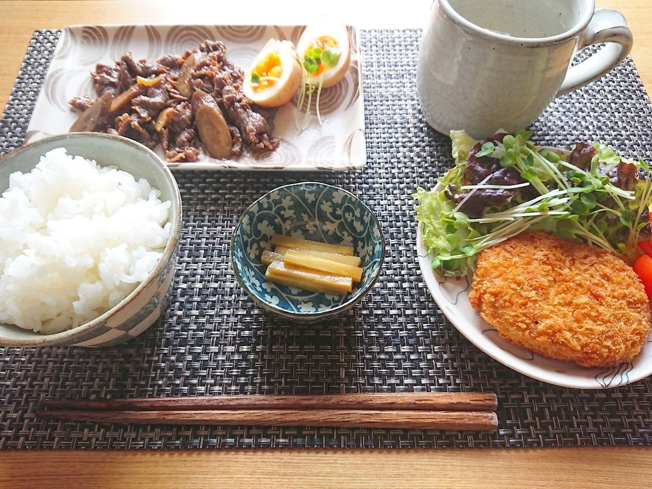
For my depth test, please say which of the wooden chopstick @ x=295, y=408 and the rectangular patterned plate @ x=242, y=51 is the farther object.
the rectangular patterned plate
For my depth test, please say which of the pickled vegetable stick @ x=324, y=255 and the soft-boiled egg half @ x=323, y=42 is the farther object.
the soft-boiled egg half
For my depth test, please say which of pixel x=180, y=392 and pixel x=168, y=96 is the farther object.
pixel x=168, y=96
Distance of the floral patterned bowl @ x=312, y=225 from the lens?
36.0cm
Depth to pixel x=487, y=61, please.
33.2cm
